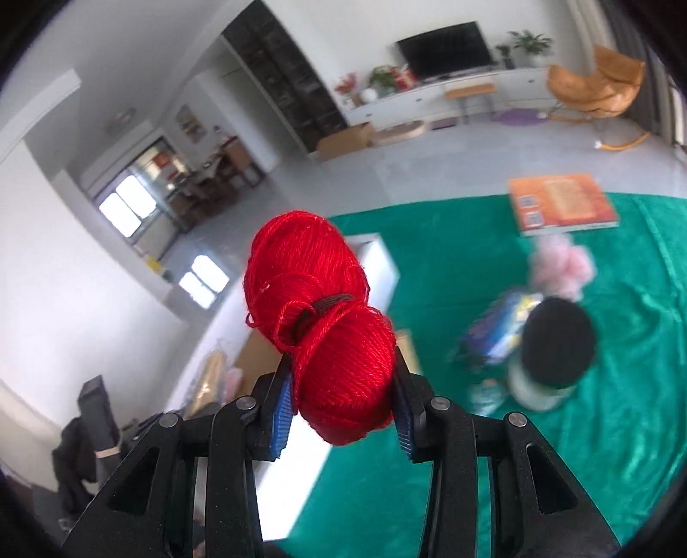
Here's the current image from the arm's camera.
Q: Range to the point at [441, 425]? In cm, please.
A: 6.9
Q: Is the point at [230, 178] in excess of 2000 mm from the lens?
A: Yes.
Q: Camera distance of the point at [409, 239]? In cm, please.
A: 52.8
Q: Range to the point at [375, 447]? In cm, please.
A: 30.5
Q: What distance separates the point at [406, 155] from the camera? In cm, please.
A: 207.2
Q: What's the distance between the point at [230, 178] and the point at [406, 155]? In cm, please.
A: 293.6
